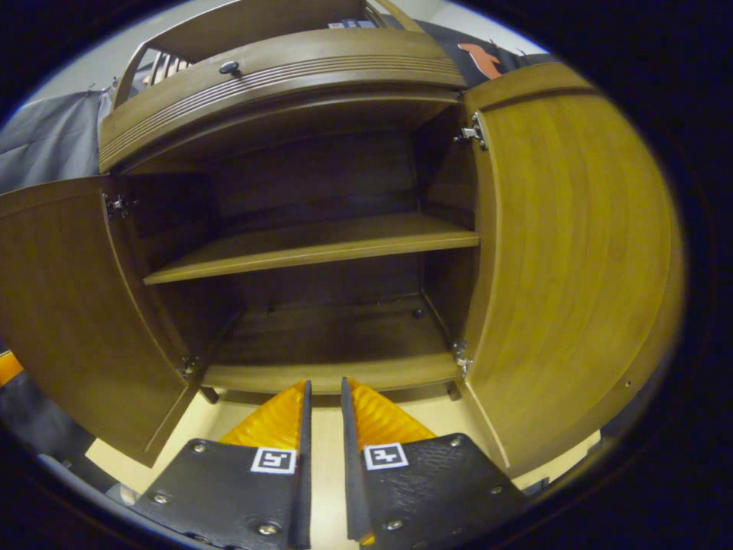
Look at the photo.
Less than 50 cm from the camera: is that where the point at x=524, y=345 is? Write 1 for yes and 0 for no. 1
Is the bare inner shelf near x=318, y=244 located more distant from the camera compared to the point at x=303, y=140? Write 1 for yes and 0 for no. 0
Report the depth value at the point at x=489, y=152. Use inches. Somewhere near 9.4 in.
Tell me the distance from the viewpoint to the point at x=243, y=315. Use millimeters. Maybe 688 mm.
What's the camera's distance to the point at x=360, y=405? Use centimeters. 11.0 cm, roughly.
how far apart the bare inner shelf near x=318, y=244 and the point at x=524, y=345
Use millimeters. It comes to 307 mm.
